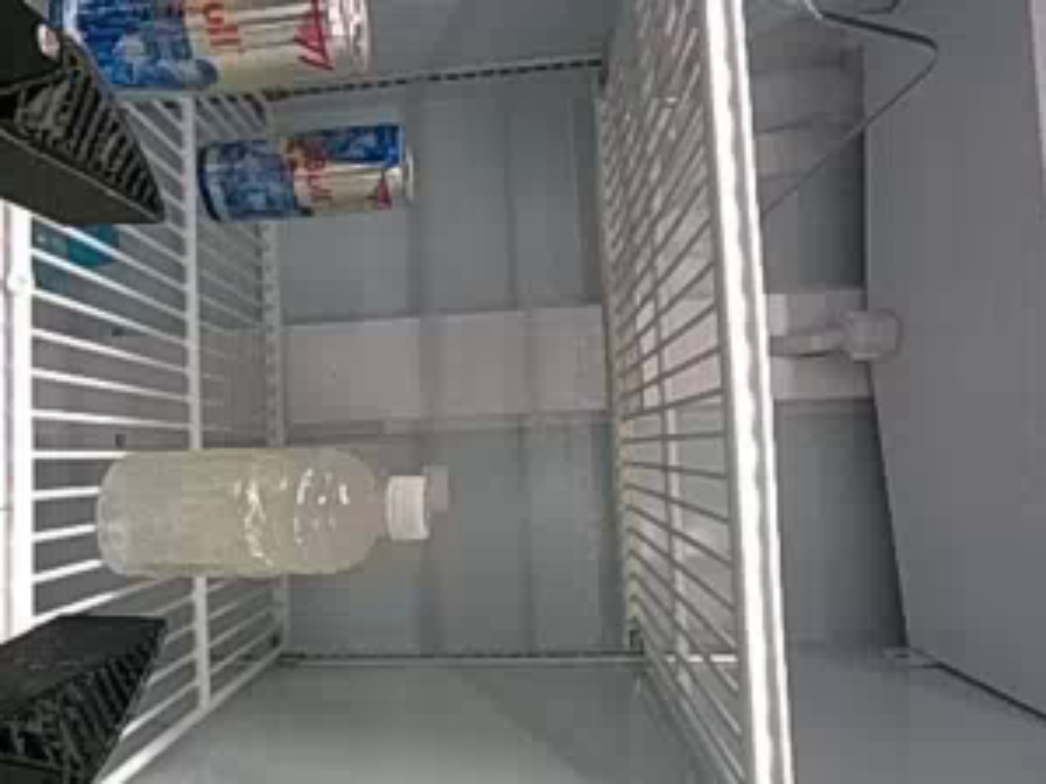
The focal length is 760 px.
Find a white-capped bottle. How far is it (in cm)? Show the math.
Location: (215, 512)
Edge pixels: (99, 512), (428, 512)
Span in the image = 428 − 99 = 329 px
Real span ≈ 14.8 cm
Distance = focal length × real span / span in the image = 760 × 14.8 / 329 = 34.2 cm
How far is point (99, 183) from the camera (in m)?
0.152
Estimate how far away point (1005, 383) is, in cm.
42.6
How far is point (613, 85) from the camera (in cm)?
56.9
